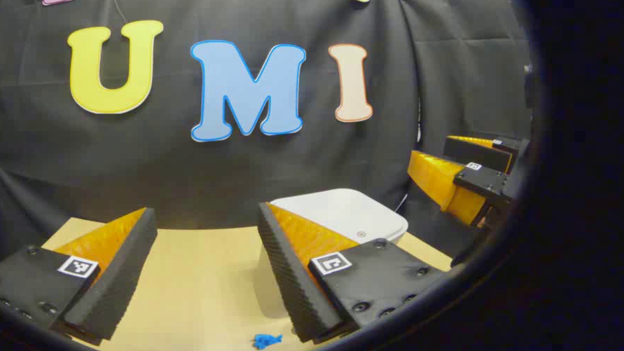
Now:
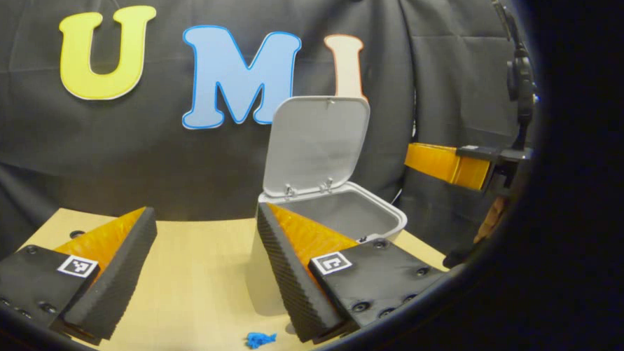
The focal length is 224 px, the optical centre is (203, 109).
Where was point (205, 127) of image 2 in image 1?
[213, 139]
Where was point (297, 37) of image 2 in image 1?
[302, 49]
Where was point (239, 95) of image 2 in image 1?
[246, 108]
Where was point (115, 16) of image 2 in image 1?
[123, 31]
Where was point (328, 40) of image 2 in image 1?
[332, 50]
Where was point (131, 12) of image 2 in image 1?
[138, 27]
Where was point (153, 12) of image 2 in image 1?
[160, 26]
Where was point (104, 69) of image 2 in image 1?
[114, 83]
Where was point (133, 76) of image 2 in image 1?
[142, 91]
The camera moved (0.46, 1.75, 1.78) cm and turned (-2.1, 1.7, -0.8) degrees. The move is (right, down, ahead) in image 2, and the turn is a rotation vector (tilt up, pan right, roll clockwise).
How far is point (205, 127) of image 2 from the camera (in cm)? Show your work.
Same point in image 1: (213, 139)
Lens distortion: small
Corrected for the turn = (213, 139) rotated by (2.1, -1.7, 0.8) degrees = (206, 131)
Shift in y = 131 − 127 = 4 px, too small to triangulate
Depth by eye ≈ 67.7 cm
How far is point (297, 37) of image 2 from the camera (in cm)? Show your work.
Same point in image 1: (302, 49)
Lens distortion: too large to triangulate
Depth by eye ≈ 68.3 cm
